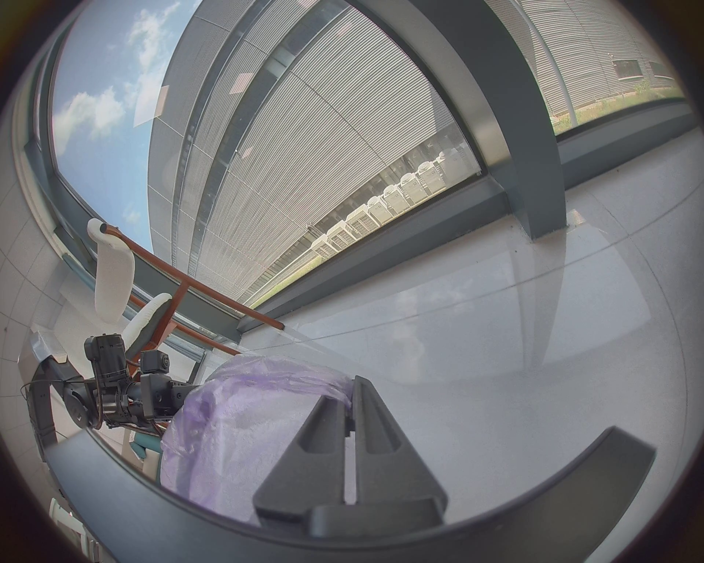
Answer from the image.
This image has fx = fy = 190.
- distance from camera to the spot at pixel (375, 185): 37 cm
- nearer the camera, the spot at pixel (263, 330) or the spot at pixel (407, 126): the spot at pixel (407, 126)
- the spot at pixel (201, 354) → the spot at pixel (330, 146) length: 313 cm
- lens-to-spot at pixel (330, 146) distance: 33 cm
- far object the spot at pixel (480, 392) vs the spot at pixel (201, 354): the spot at pixel (201, 354)
